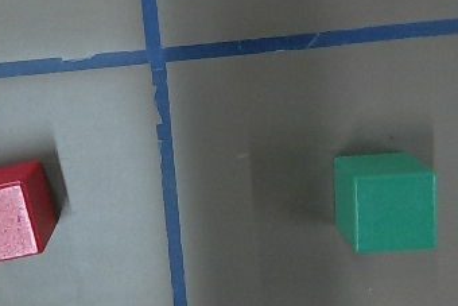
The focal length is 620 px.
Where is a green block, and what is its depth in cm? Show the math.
Pixel: (383, 192)
Edges: (335, 205), (436, 200)
Apparent size = √((436 - 335)² + (205 - 200)²) = 101 px
True size ≈ 6.2 cm
Distance = focal length · true size / apparent size = 620 · 6.2 / 101 = 38.1 cm
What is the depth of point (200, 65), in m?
0.416
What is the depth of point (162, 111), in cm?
42.3
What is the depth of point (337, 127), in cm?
41.9
